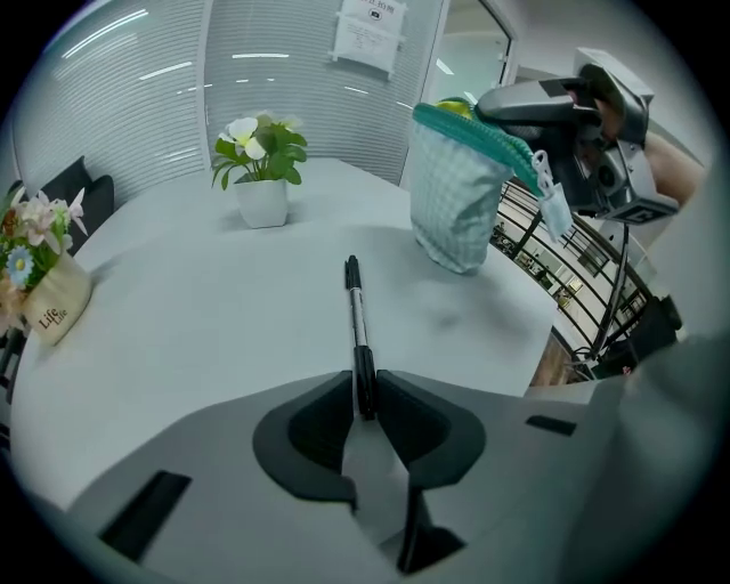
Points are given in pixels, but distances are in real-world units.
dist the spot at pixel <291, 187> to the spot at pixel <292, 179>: 21.2 centimeters
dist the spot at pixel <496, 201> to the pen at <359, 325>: 15.4 centimeters
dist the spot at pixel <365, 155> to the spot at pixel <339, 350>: 107.7 centimeters
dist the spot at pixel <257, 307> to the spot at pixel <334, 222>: 17.2 centimeters
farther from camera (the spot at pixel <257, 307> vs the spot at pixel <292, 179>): the spot at pixel <292, 179>
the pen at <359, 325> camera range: 12.8 centimeters
